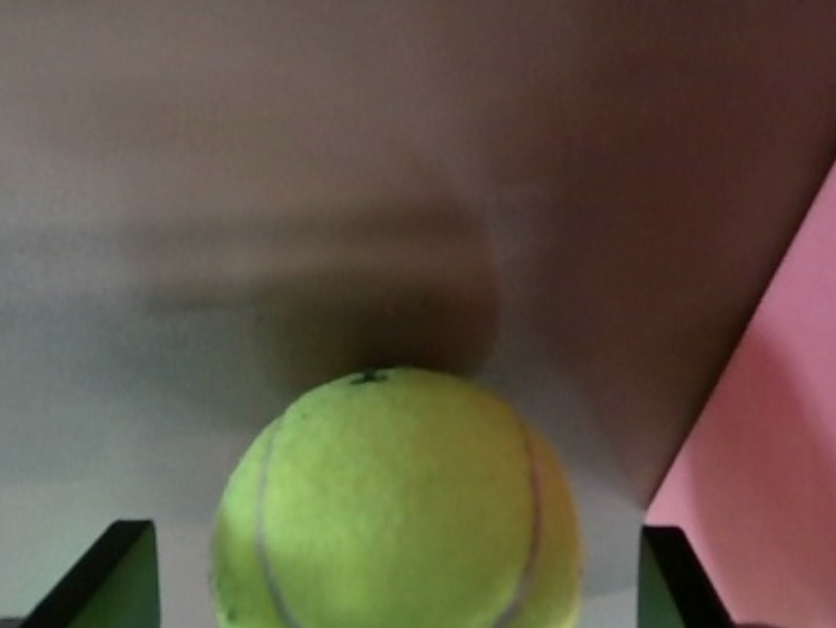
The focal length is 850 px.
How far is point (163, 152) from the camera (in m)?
0.111
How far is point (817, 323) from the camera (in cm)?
14.5
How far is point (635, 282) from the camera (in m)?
0.152
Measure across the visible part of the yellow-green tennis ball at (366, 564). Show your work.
Physical span ≈ 5.8 cm
Opposite edges: (213, 564), (578, 564)
Span in pixels = 578 - 213 = 365 px
